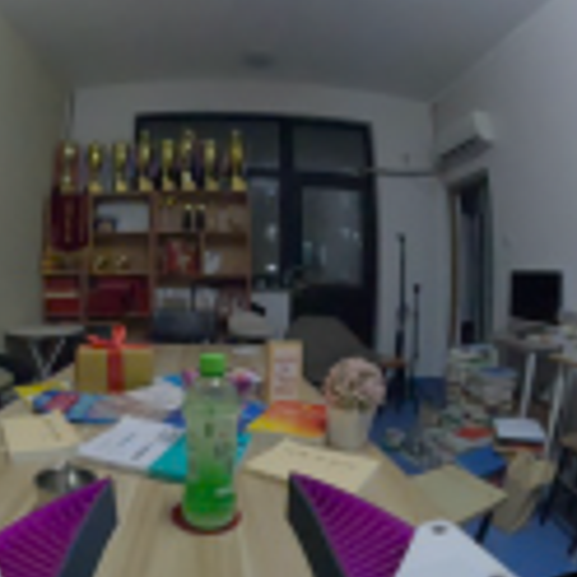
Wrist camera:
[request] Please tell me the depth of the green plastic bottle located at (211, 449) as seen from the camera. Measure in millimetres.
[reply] 398 millimetres
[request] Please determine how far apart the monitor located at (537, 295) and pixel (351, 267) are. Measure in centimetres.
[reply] 179.6 centimetres
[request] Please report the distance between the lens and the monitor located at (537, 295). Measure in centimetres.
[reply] 241.8 centimetres
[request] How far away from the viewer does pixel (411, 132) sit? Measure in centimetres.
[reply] 388.2 centimetres
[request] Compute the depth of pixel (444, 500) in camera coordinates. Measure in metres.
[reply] 0.977 metres
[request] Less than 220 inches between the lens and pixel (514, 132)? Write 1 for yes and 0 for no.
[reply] 1
